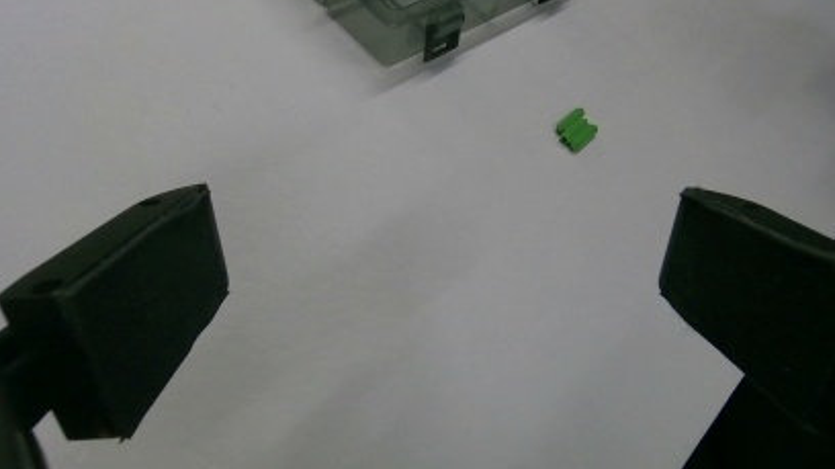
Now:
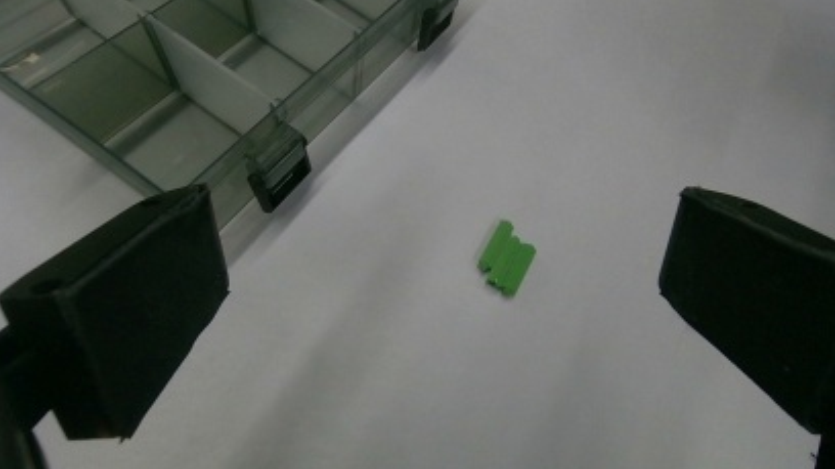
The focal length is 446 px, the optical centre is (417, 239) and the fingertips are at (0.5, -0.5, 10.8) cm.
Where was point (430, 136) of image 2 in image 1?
[537, 53]
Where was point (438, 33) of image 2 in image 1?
out of view
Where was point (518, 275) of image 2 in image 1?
[583, 142]
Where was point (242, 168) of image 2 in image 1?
[426, 20]
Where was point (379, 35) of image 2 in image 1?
out of view
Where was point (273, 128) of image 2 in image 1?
[450, 0]
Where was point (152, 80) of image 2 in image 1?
out of view
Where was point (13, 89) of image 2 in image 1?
out of view
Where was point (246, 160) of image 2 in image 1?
[430, 14]
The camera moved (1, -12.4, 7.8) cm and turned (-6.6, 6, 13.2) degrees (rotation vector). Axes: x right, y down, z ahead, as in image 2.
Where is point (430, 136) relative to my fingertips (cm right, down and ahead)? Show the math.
In image 1: (537, 53)
Lens distortion: small
Without the rotation = (537, 53) rotated by (6.6, -6, -13.2) degrees = (441, -25)
Shift in y = -25 - 136 = -161 px
Pixels from centre = -25 - 239 = -264 px
Depth = (focal length * move down - pixels from centre * move ahead) / shift = (446 * (-12.4) - (-264) * 7.8) / (-161) = (-5530.4 - (-2059.2)) / (-161) = -3471.2 / (-161) = 21.6 cm
Right of the camera = (x - centre x) * depth / focal length = (430 - 417) * 21.6 / 446 = 0.6 cm
Down from the camera = (y - centre y) * depth / focal length = (136 - 239) * 21.6 / 446 = -5.0 cm
Offset = (right, down, depth) - fingertips = (0.6, -5.0, 21.6) - (0.5, -0.5, 10.8) = (0.1, -4.5, 10.8) cm
Would the fingertips close on that exact spot? no
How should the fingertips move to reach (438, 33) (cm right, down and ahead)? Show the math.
In image 1: out of view, so can't triangulate
Depth by eye ≈ 23.2 cm
Right of the camera = (x - centre x) * depth / focal length = (438 - 417) * 23.2 / 446 = 1.1 cm
Down from the camera = (y - centre y) * depth / focal length = (33 - 239) * 23.2 / 446 = -10.7 cm
Offset = (right, down, depth) - fingertips = (1.1, -10.7, 23.2) - (0.5, -0.5, 10.8) = (0.6, -10.2, 12.4) cm
Would the fingertips close on that exact spot? no
